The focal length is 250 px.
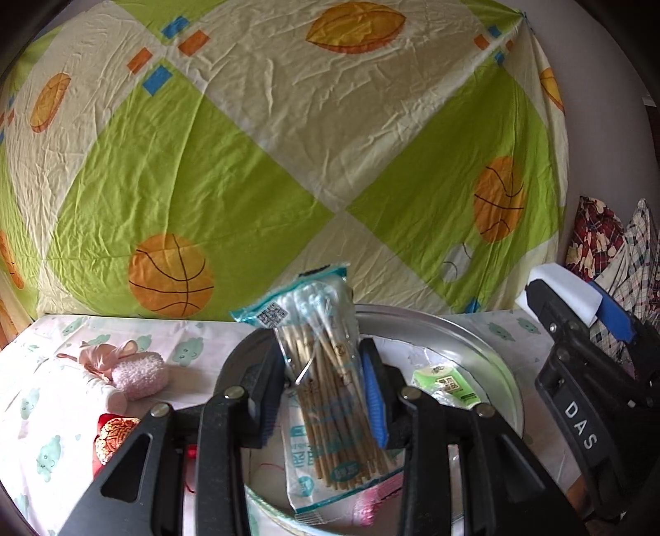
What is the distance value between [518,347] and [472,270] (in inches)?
6.45

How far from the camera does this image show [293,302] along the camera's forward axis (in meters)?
0.11

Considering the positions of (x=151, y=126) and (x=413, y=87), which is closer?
(x=151, y=126)

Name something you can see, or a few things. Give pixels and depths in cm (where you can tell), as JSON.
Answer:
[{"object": "pink fluffy toy", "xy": [132, 371], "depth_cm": 20.8}, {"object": "bench", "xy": [49, 396]}]

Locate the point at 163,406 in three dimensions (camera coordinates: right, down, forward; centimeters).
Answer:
(-5.5, 4.3, 6.6)

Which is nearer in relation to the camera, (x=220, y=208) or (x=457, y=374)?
(x=457, y=374)

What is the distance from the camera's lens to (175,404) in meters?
0.22

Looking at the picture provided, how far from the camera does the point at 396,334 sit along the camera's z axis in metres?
0.32

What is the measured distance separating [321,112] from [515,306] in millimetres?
540

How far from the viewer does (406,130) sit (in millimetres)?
285

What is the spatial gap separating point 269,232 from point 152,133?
0.726 feet

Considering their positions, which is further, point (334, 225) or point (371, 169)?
point (334, 225)

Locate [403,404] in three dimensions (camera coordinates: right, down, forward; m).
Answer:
(0.028, 0.042, 0.075)

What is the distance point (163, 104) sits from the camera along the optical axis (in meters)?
0.22

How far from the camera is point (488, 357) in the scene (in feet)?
0.72

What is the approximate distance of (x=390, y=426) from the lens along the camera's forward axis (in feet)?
0.23

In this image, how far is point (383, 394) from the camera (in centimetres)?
8.0

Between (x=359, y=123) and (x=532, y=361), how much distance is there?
1.404 feet
